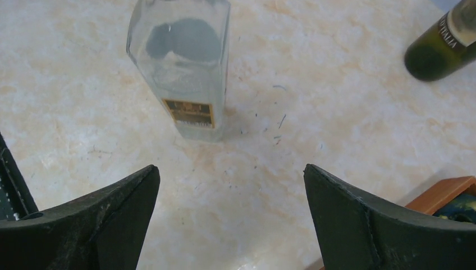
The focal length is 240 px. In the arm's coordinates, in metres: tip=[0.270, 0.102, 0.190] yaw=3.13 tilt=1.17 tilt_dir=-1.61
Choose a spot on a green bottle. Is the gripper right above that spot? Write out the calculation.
Green bottle: pixel (440, 53)
Where the gripper would land: (223, 193)
Gap right in the picture ≈ 0.298 m
Gap up in the picture ≈ 0.187 m
Picture right, in the arm's axes = (cos(yaw), sin(yaw)) = (cos(3.13), sin(3.13)) = (-1.000, 0.012)
Picture up, in the arm's axes = (-sin(yaw), cos(yaw)) = (-0.012, -1.000)
Move = gap right × picture right + gap up × picture up = 0.298 × (-1.000, 0.012) + 0.187 × (-0.012, -1.000) = (-0.300, -0.183) m
New position = tip + move = (0.270, 0.102) + (-0.300, -0.183) = (-0.030, -0.081) m
Distance to move = √((-0.300)² + (-0.183)²) = 0.351 m
Lined up (within 0.02 m)? 0.351 ≥ 0.02, so no
